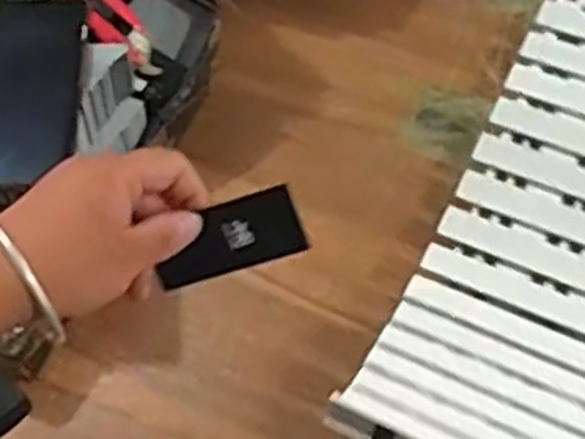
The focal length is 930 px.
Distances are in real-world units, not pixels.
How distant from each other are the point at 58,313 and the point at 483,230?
37.7cm

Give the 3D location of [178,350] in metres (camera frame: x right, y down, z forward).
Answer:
(-0.087, 0.099, 0.697)

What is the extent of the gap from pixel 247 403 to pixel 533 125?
0.328 metres

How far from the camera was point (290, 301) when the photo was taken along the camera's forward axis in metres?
0.713

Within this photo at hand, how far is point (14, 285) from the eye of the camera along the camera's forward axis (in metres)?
0.457

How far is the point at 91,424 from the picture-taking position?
0.664m

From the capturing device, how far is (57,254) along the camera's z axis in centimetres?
46.2

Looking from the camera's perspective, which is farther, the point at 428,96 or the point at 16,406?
the point at 428,96

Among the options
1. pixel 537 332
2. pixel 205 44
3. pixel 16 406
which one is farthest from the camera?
pixel 205 44

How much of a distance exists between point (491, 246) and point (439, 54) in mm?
211

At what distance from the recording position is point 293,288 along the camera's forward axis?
71.7 centimetres

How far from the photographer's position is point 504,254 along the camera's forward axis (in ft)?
2.358

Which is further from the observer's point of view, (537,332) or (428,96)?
(428,96)

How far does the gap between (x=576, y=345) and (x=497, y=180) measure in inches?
5.80

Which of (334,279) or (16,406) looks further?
(334,279)

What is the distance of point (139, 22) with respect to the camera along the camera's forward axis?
73.8cm

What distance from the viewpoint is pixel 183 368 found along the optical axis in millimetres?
687

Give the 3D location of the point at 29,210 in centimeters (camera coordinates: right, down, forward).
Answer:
(-13.6, -0.5, 47.1)

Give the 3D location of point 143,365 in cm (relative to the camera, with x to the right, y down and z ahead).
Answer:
(-11.3, 11.0, 69.0)

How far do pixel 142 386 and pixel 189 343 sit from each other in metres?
0.048

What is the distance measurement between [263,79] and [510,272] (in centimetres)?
27.2

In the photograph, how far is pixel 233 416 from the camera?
2.203 ft

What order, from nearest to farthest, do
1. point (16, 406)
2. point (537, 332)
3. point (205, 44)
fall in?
point (16, 406), point (537, 332), point (205, 44)
